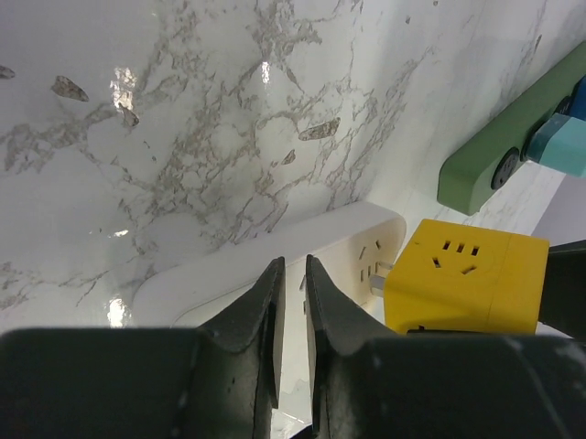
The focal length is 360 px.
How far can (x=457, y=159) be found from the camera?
27.7 centimetres

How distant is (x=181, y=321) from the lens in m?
0.130

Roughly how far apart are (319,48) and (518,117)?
22.8 centimetres

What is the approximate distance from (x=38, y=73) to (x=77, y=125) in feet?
0.053

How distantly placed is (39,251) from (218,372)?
10.4 centimetres

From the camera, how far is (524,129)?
28.4 cm

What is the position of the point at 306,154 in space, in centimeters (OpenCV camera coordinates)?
(0.4, -3.3, 17.6)

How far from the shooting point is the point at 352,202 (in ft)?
0.723

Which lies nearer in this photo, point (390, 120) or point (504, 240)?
point (504, 240)

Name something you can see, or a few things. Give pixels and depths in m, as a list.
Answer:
- green power strip (490, 155): 0.273 m
- blue plug (561, 146): 0.272 m
- white power strip (348, 234): 0.183 m
- cube (469, 279): 0.149 m

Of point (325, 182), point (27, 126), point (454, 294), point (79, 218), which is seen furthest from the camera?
point (325, 182)

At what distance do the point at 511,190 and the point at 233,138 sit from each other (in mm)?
411

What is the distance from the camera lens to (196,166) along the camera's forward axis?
0.139m

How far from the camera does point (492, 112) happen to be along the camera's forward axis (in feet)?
0.963

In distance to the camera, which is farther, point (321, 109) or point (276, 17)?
point (321, 109)

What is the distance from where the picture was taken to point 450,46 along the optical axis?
0.212 meters

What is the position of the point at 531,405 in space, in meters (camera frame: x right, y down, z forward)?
(0.020, 0.016, 0.030)

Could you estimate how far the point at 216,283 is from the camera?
0.146 metres
